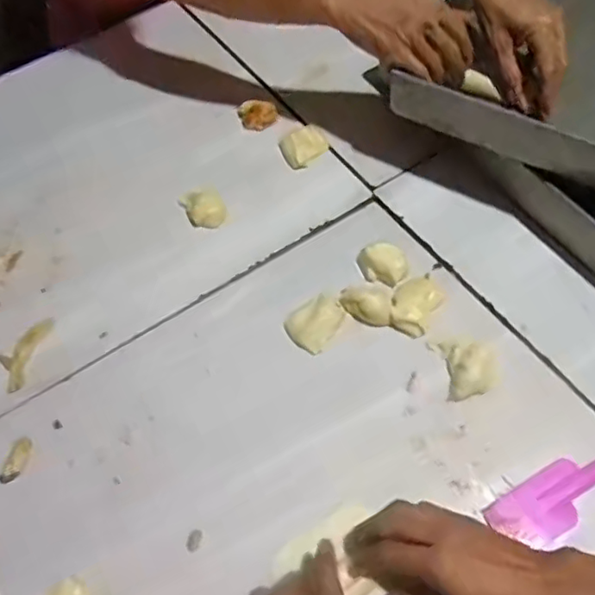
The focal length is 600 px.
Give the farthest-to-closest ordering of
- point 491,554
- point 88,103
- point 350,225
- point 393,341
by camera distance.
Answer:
point 88,103
point 350,225
point 393,341
point 491,554

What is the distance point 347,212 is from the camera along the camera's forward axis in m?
0.666

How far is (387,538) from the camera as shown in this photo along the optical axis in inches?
16.83

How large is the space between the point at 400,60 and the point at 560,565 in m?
0.465

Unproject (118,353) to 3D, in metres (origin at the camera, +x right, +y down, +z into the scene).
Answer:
(-0.178, 0.055, 0.595)

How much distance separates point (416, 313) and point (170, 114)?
0.419m

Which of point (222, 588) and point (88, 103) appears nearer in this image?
point (222, 588)

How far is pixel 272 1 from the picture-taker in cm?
61.5

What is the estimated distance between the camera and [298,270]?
0.623 m

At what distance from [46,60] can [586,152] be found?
0.724m

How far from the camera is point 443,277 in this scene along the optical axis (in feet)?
1.980

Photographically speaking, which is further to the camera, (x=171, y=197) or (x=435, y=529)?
(x=171, y=197)

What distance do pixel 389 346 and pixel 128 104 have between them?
1.590ft

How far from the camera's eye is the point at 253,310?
1.957 feet

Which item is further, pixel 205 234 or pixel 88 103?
pixel 88 103

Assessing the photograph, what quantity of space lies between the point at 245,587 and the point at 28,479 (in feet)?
0.703

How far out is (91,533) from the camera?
493 millimetres

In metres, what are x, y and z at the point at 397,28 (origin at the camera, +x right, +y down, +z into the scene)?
(0.097, -0.261, 0.582)

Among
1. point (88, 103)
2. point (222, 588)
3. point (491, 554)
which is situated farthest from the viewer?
point (88, 103)

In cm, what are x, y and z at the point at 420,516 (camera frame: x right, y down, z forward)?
(9.1, 16.2, 44.1)

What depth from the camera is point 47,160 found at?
0.745 m

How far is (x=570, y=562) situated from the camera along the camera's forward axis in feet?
1.314

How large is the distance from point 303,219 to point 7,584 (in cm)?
43.5
